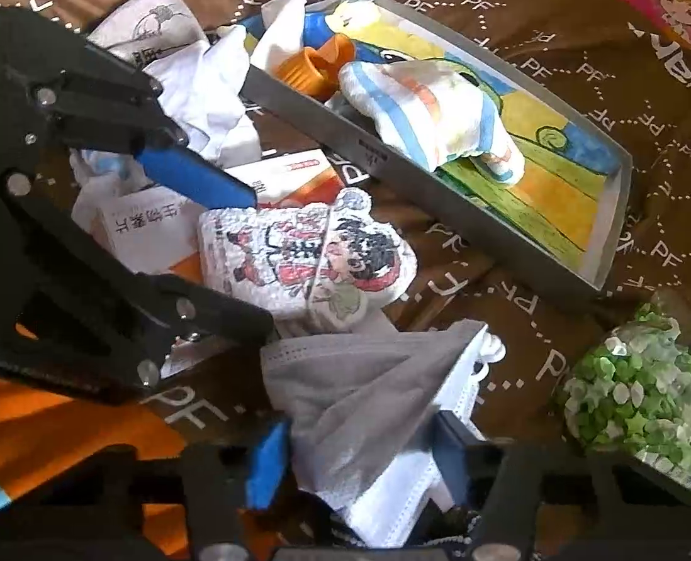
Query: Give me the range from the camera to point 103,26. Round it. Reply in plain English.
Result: Approximately 26 centimetres.
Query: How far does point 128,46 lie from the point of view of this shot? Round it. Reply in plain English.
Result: Approximately 27 centimetres.
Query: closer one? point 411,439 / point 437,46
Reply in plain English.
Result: Going with point 411,439.
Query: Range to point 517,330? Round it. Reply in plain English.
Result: Somewhere near 27 centimetres.
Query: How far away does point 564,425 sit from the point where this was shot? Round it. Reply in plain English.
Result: Point 564,425 sits about 24 centimetres away.
